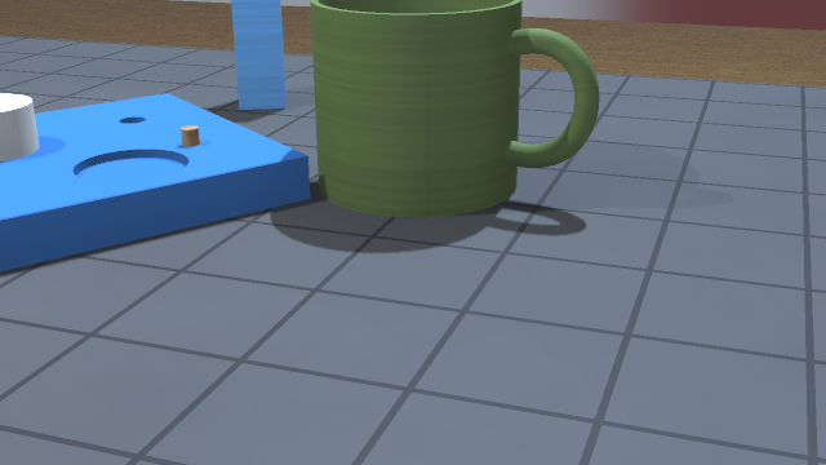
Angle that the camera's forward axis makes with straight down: 69°
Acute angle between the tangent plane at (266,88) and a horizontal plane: 90°
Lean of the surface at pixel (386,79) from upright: 0°
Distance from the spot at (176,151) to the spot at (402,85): 107 mm
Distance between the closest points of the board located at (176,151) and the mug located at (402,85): 6 mm
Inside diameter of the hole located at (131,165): 46 mm
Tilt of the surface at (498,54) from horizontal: 90°
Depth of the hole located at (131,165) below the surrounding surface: 4 mm
